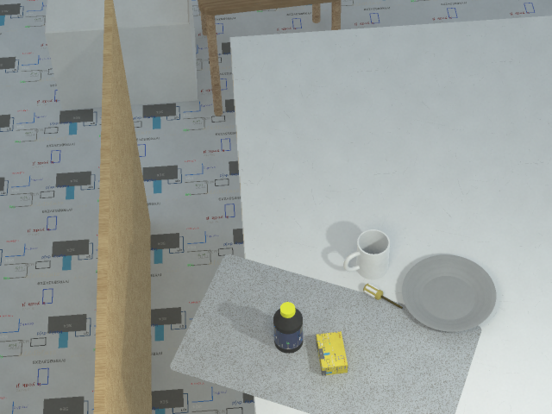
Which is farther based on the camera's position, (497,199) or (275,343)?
(497,199)

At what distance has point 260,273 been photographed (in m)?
2.670

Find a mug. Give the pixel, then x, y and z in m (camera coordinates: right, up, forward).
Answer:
[370, 254], at (0.198, -0.100, 2.586)

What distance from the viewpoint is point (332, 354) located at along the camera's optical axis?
8.207 ft

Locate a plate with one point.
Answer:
(448, 292)

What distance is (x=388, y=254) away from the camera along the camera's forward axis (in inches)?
103.07

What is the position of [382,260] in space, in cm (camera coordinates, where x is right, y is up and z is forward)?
(22.5, -11.4, 260.9)

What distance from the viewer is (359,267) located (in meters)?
2.645

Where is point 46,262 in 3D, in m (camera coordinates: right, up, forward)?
(-0.674, -0.163, 3.627)

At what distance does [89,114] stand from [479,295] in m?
1.798

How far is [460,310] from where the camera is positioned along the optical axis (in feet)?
8.507

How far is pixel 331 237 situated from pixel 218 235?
0.990m

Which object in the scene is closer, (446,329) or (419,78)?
(446,329)

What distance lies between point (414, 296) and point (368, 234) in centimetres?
16.3

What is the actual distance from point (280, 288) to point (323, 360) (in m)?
0.219

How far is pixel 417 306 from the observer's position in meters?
2.594

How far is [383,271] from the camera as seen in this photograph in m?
2.643

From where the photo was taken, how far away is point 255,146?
290.4 centimetres

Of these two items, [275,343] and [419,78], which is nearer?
[275,343]
